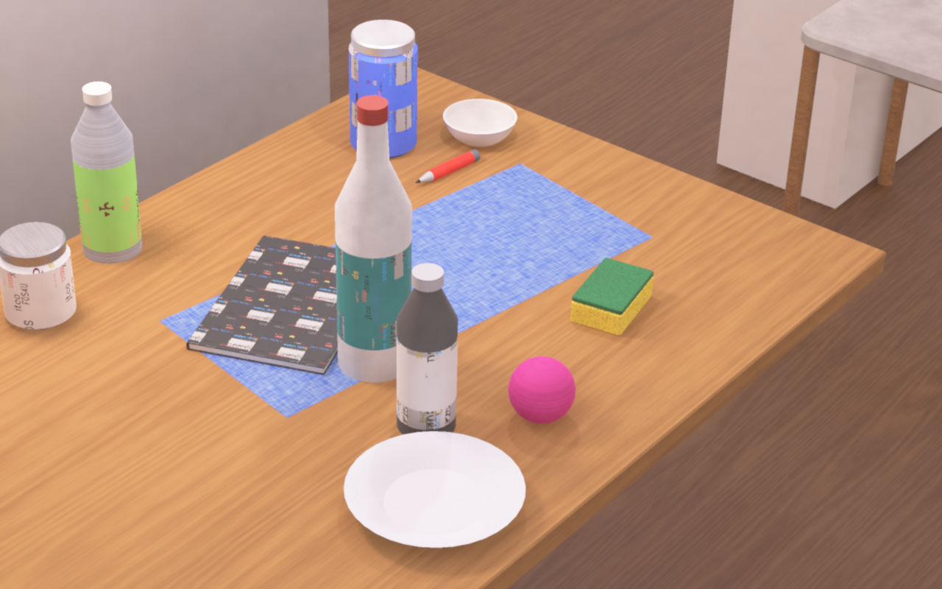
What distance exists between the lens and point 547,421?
1.857m

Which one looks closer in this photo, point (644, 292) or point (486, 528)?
point (486, 528)

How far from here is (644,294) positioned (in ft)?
6.711

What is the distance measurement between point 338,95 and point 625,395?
6.807 ft

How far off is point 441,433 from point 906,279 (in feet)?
5.664

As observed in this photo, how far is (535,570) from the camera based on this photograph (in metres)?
2.692

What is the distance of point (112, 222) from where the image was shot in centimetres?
207.8

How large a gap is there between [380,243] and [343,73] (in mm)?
2174

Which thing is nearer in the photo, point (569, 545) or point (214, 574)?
point (214, 574)

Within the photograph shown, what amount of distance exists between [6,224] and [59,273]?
0.341 m

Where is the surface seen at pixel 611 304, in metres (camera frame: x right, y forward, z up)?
(0.148, 2.000, -0.010)

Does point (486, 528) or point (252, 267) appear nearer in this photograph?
point (486, 528)

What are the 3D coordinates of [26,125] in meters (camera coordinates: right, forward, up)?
(-0.527, 2.242, 0.200)

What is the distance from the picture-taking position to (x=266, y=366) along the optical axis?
1950 mm

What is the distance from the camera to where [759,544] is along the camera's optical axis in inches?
108.25

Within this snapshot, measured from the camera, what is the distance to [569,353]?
77.98 inches

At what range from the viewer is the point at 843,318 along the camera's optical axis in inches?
127.69
